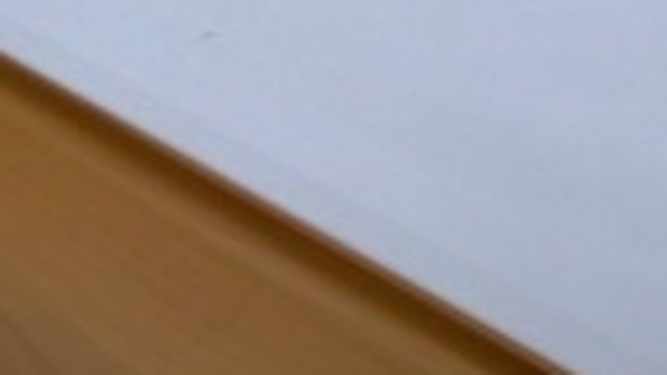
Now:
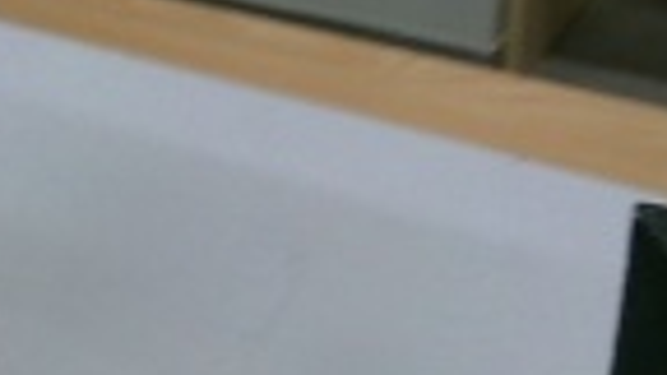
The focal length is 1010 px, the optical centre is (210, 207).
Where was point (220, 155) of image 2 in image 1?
out of view
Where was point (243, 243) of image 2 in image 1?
out of view
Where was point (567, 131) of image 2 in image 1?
out of view
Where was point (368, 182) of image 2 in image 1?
out of view
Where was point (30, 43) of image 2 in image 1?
out of view
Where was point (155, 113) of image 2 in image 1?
out of view
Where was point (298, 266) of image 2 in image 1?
out of view
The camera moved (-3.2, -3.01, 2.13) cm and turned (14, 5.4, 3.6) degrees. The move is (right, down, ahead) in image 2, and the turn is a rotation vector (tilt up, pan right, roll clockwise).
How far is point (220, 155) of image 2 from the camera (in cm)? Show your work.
Same point in image 1: out of view, so can't triangulate
Depth ≈ 42.4 cm
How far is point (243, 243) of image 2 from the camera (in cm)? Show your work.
Same point in image 1: out of view, so can't triangulate
Depth ≈ 37.6 cm
